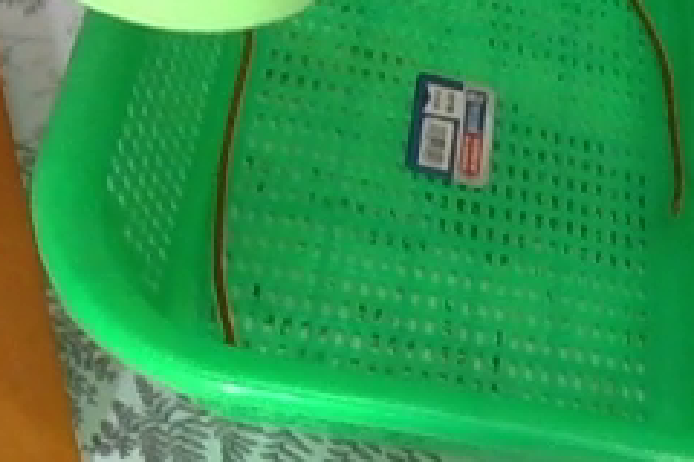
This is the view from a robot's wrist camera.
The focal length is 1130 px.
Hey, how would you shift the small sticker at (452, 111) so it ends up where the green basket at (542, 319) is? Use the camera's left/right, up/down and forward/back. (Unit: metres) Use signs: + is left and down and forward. [-0.037, 0.091, -0.034]
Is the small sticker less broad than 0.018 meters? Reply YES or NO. NO
